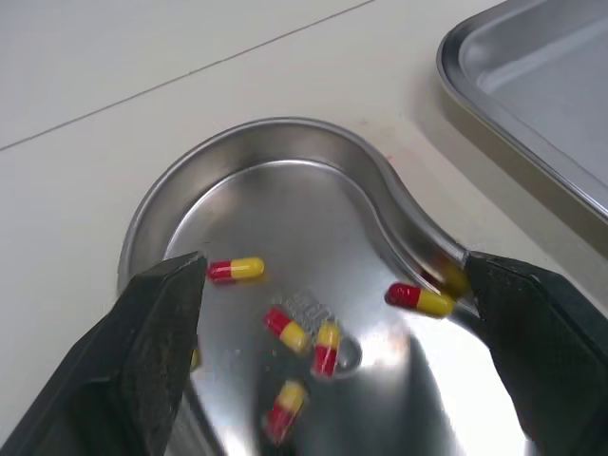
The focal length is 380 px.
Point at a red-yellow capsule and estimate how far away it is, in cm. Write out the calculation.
Location: (406, 296)
Endpoints: (388, 291), (452, 309)
Span in the image = sqrt((452 - 388)**2 + (309 - 291)**2) = 66 px
Real span ~ 2.2 cm
Distance from the camera = focal length * real span / span in the image = 380 * 2.2 / 66 = 12.7 cm
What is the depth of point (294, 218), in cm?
16.4
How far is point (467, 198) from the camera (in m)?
0.17
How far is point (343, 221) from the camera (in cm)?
15.8
